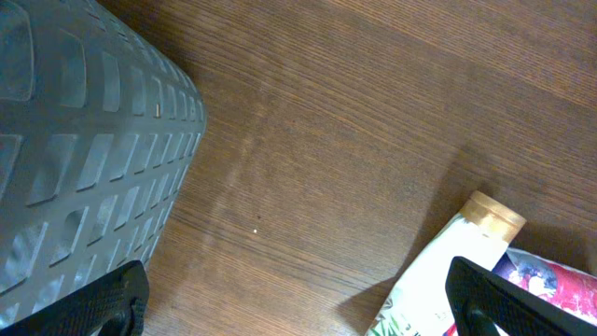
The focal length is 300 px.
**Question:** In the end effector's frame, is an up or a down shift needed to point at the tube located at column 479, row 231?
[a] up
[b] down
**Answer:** b

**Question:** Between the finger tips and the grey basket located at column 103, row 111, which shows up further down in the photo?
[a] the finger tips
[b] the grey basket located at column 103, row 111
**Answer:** a

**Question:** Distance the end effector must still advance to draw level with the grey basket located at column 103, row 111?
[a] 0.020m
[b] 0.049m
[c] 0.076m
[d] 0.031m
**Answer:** b

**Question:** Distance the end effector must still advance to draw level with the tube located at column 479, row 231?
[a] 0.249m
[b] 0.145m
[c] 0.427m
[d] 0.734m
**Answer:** b

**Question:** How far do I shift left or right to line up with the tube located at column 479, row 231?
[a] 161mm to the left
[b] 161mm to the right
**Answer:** b

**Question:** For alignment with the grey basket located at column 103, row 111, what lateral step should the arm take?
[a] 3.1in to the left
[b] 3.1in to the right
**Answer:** a

